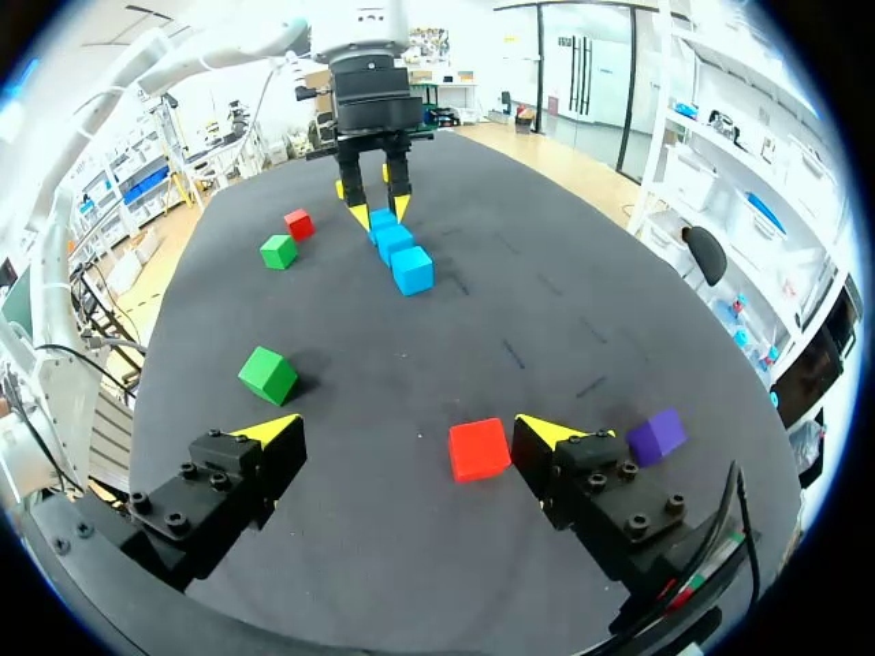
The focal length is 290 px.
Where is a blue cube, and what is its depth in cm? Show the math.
Location: (412, 263)
Edges: (407, 249), (419, 292)
Size in pixels = sqrt((419 - 407)**2 + (292 - 249)**2) = 45 px
Physical size ~ 4.1 cm
Distance from the camera = focal length * physical size / size in pixels = 290 * 4.1 / 45 = 26.4 cm
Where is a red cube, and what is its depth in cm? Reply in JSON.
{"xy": [479, 444], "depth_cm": 14.7}
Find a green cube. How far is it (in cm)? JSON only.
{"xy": [265, 372], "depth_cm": 18.6}
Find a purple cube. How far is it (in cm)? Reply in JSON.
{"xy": [654, 436], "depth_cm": 13.3}
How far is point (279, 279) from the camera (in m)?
0.300
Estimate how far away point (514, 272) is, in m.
0.283
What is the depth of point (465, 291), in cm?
26.8
